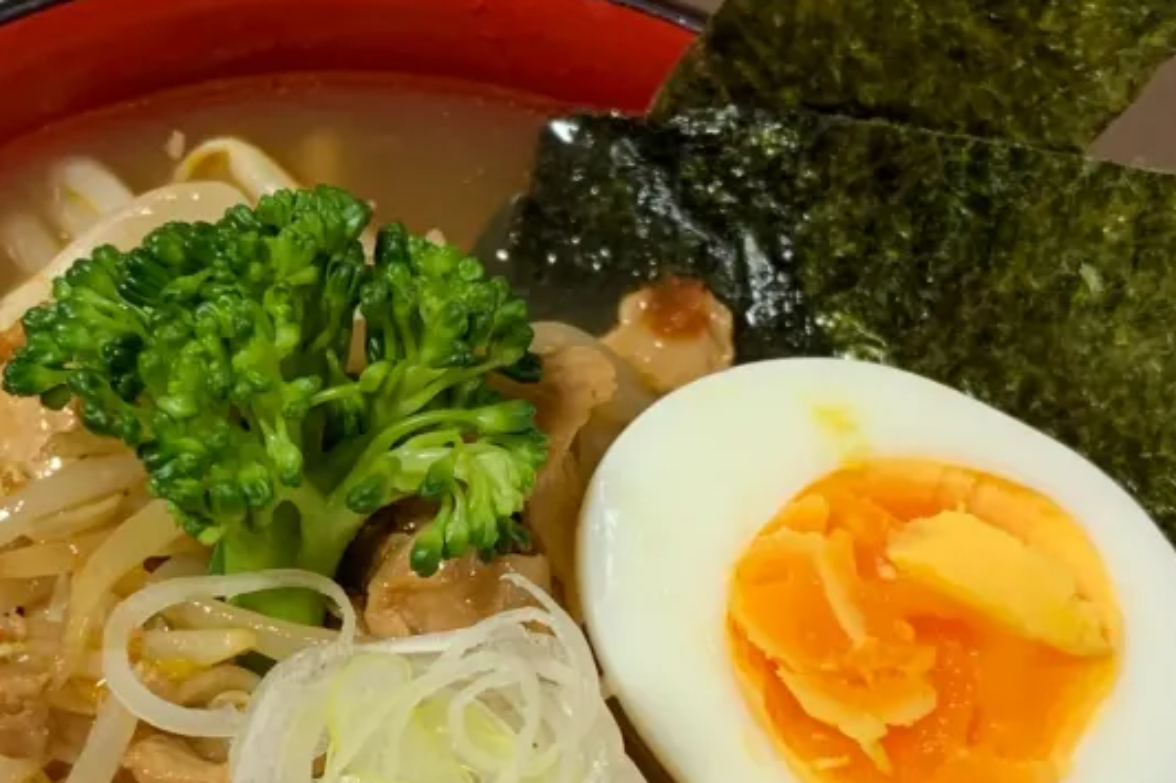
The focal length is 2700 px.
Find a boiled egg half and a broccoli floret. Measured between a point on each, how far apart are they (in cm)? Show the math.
Boiled egg half: pixel (905, 651), depth ≈ 21.5 cm
Broccoli floret: pixel (294, 387), depth ≈ 20.4 cm
Offset in the image plane ≈ 5.3 cm
Depth offset = 21.5 − 20.4 = 1.1 cm
Total distance = √(offset in the image plane² + depth offset²) = √(5.3² + 1.1²) = 5.4 cm
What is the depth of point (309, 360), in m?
0.207
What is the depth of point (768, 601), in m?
0.216
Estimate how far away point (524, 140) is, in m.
0.254
